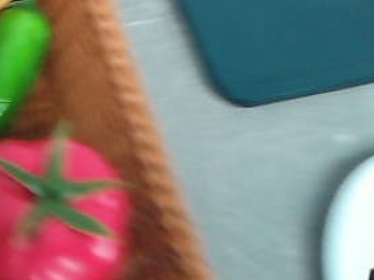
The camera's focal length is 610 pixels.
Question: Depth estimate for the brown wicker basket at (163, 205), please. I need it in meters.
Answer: around 0.270 m

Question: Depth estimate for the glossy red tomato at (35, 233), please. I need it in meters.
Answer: around 0.229 m

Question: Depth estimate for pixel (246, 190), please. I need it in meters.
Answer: around 0.358 m

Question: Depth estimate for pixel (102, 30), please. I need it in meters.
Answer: around 0.300 m

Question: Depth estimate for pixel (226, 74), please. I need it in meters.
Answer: around 0.383 m

